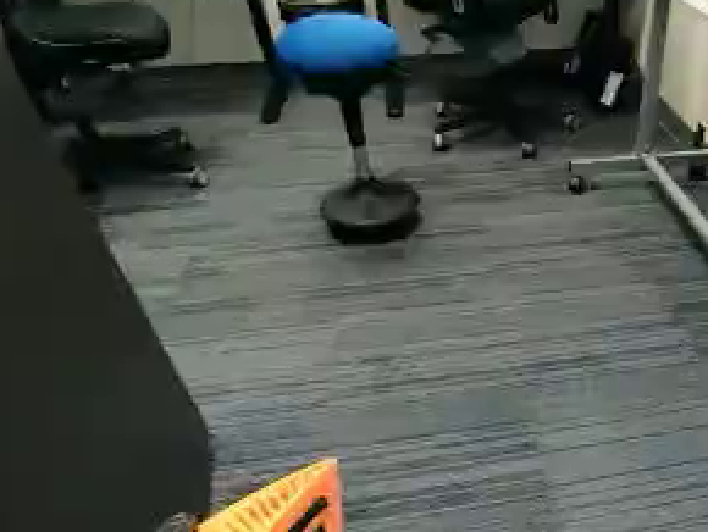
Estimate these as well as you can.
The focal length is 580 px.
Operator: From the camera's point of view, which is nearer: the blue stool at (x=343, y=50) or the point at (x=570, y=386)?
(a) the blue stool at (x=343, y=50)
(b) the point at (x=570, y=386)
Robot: b
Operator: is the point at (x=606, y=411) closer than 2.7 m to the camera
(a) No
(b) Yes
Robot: b
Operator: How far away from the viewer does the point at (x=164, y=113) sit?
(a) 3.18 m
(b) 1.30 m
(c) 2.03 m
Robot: a
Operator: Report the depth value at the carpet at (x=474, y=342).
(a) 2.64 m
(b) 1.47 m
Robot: b
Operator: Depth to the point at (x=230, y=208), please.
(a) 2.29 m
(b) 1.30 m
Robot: a
